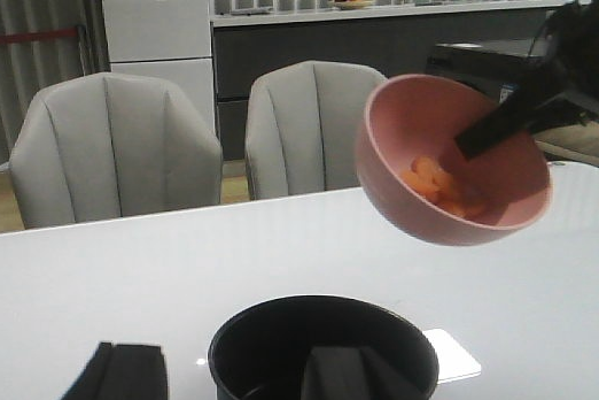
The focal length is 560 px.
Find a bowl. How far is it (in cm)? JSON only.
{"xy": [414, 114], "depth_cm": 41.0}
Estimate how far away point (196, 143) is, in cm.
130.5
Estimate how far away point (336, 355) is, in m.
0.110
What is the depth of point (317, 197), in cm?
97.9
